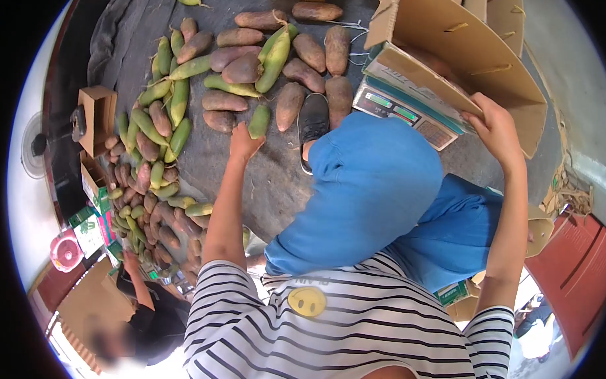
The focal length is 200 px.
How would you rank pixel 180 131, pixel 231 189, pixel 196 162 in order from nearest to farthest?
pixel 231 189 → pixel 180 131 → pixel 196 162

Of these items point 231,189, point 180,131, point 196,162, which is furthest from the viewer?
point 196,162

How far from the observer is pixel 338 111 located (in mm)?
526

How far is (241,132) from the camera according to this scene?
1.554ft

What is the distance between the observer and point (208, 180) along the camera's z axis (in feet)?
2.443

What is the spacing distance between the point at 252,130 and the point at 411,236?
0.525 m

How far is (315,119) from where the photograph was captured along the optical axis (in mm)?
548

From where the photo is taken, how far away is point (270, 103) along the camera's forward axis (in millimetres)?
598

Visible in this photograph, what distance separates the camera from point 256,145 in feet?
1.591

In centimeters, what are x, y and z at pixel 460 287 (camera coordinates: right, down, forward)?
(56.4, 36.5, 50.7)

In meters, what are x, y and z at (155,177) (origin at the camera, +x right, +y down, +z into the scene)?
(-0.624, -0.050, 0.690)

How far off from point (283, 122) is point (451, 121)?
484 millimetres

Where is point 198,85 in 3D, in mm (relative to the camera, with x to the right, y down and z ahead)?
(-396, -382, 608)

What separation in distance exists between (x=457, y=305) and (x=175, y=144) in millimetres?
1406

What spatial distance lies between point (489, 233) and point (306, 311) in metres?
0.339

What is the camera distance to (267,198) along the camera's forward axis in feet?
2.424

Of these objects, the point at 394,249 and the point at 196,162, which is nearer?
the point at 394,249

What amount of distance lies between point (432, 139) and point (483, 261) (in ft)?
1.342

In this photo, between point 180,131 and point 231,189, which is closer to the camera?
point 231,189

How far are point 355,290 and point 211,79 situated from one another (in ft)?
2.327

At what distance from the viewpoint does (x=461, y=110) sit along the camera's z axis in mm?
234

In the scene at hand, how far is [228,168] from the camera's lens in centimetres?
41.7
